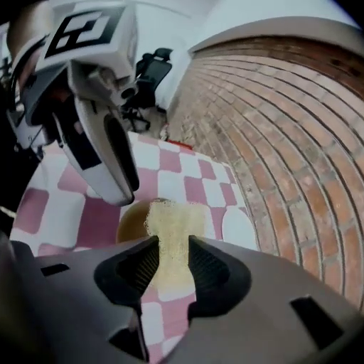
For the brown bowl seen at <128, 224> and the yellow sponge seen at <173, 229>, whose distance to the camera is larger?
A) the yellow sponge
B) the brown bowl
B
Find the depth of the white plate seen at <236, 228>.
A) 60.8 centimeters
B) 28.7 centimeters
B
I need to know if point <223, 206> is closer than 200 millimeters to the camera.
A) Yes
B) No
B
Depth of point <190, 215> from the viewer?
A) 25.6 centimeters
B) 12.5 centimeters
B
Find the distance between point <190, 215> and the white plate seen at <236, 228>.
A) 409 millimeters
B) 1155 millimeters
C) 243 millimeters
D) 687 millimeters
C
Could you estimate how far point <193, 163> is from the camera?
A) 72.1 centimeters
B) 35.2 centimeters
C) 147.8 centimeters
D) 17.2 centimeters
B
